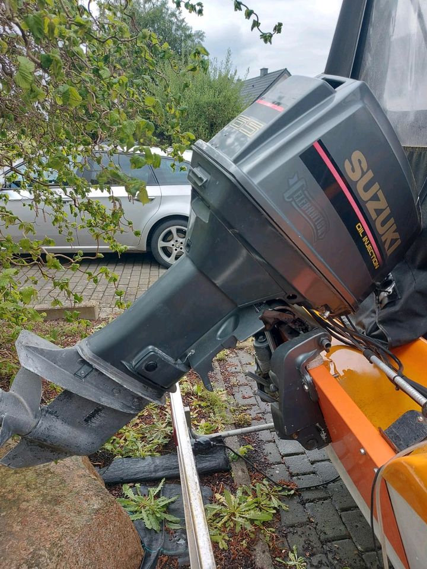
* **the paving stone at (327, 520) distance from lens:** 1.90 m
* **the point at (9, 299) / the paving stone at (327, 520) distance:** 1.35 m
* **the point at (318, 146) z distance from camera:** 1.39 m
* **measured distance the point at (318, 146) to the point at (295, 312):** 0.49 m
* **the point at (295, 312) depth (from camera):** 1.58 m
* **the point at (9, 299) distance from lens:** 1.74 m
